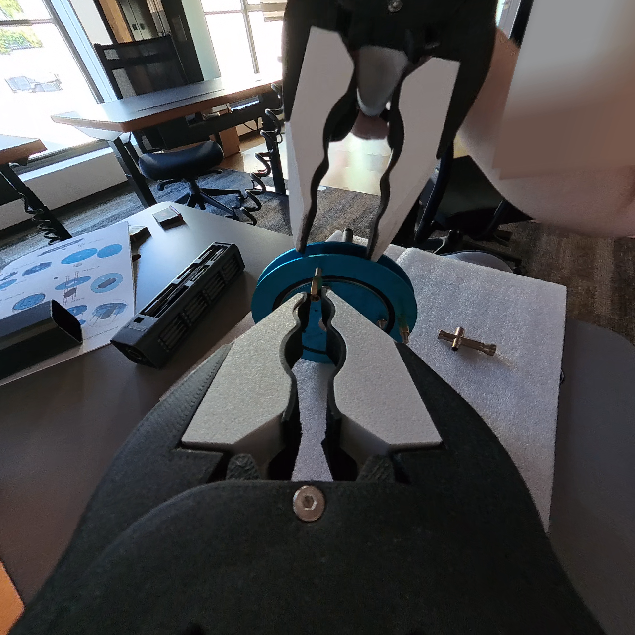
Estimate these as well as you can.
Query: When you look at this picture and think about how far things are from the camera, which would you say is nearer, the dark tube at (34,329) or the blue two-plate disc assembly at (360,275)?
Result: That's the blue two-plate disc assembly.
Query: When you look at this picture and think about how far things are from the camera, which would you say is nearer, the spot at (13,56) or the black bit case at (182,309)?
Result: That's the black bit case at (182,309).
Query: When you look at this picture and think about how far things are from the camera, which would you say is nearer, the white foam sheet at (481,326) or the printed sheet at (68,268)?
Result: That's the white foam sheet.
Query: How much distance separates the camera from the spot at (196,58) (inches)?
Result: The depth is 114.0 inches.
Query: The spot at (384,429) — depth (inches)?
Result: About 2.6 inches from the camera.
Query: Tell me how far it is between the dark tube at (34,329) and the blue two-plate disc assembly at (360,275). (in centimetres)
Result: 32.6 centimetres
